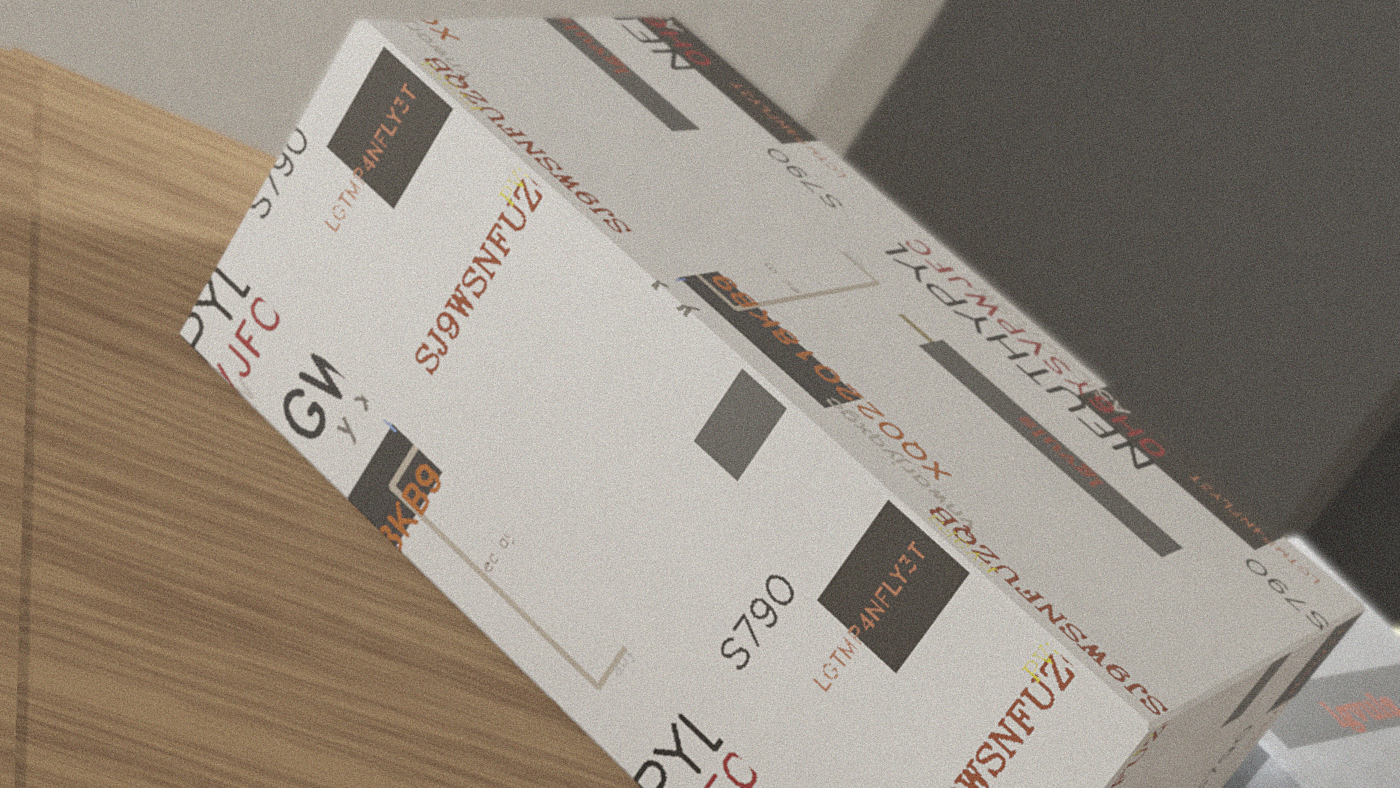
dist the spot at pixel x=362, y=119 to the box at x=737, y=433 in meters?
0.08 meters

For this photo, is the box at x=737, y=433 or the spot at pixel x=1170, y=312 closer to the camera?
the box at x=737, y=433

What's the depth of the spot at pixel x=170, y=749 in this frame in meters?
0.39 meters

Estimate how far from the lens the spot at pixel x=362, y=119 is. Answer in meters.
0.45 meters

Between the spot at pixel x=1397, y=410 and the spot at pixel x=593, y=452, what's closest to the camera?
the spot at pixel x=593, y=452

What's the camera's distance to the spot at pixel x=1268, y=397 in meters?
2.28 meters

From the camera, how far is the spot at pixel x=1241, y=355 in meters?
2.28 meters

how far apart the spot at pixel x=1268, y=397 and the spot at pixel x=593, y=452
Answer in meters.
1.89 meters

